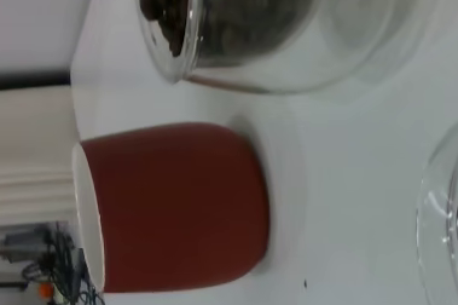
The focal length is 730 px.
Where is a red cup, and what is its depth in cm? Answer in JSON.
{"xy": [174, 217], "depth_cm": 36.8}
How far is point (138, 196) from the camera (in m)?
0.361
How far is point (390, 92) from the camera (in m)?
0.272
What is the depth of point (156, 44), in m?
0.264
